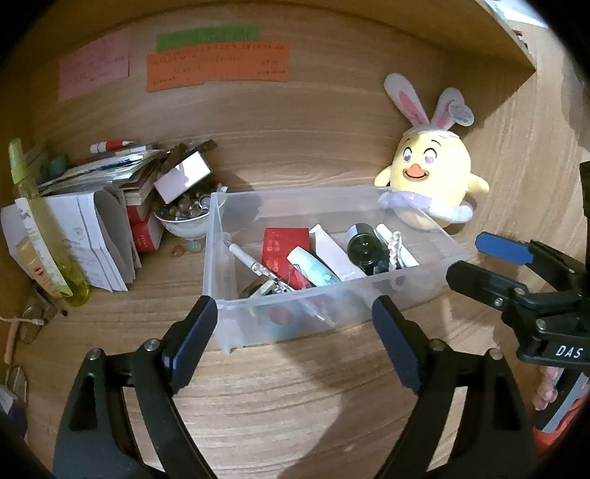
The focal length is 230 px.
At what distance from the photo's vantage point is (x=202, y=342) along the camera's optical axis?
0.09 metres

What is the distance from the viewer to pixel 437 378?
2.02 inches

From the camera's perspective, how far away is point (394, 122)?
357 millimetres

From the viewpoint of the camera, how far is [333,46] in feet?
0.83

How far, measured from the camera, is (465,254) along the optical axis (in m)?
0.20

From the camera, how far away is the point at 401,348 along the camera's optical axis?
0.08 meters

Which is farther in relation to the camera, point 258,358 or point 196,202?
point 196,202

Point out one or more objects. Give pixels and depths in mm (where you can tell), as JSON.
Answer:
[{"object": "yellow-green bottle", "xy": [44, 235]}, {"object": "red packet", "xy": [284, 243], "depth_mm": 269}, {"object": "clear plastic bin", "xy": [221, 235]}, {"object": "dark green bottle", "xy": [364, 248], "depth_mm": 246}, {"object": "pen", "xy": [247, 259], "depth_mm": 244}, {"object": "pale blue tube", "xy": [313, 271], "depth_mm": 236}]

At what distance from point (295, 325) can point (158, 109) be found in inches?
13.21

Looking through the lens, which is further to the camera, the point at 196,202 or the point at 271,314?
the point at 196,202

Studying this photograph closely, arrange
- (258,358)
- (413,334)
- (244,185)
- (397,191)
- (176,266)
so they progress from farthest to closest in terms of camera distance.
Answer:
1. (244,185)
2. (397,191)
3. (176,266)
4. (258,358)
5. (413,334)

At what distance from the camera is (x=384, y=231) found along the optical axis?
0.33 metres

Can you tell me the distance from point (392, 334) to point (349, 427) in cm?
11.9

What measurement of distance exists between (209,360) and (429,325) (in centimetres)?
23.4

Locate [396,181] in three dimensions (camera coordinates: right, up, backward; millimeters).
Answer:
(174, 99, -353)

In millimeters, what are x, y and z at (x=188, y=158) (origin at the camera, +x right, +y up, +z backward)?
(-132, 100, -249)

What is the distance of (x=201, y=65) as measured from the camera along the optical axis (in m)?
0.23
